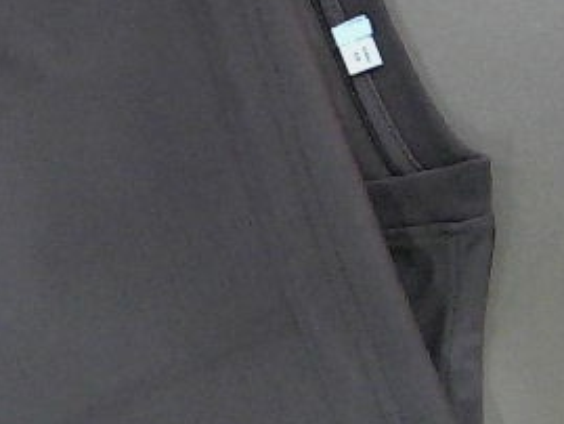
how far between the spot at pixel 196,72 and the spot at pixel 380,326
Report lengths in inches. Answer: Just about 4.6 inches.
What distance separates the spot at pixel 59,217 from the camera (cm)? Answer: Approximately 37.3 centimetres.
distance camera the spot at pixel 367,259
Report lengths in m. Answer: I'd estimate 0.319 metres.
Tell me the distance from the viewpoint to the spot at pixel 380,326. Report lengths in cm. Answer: About 31.7 centimetres from the camera.
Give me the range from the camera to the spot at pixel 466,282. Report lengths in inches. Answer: 12.7 inches.
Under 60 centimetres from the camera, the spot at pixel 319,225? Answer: yes
